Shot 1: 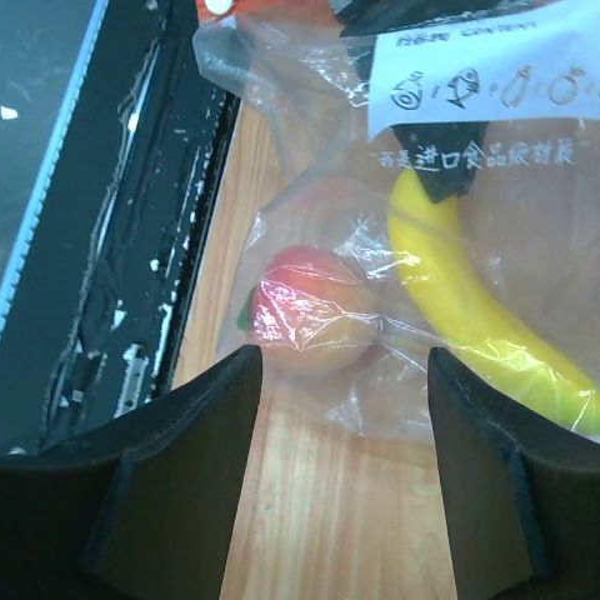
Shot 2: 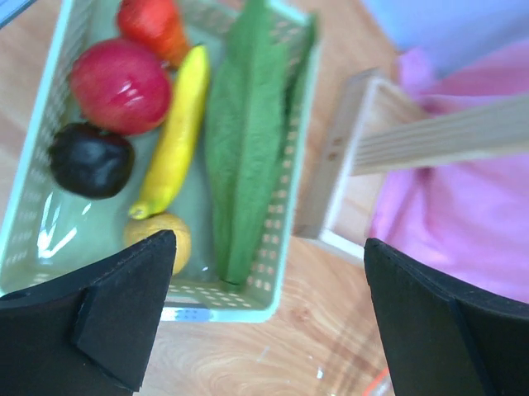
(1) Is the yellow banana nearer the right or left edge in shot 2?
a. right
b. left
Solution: b.
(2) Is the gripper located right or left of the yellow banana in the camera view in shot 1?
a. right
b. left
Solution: b.
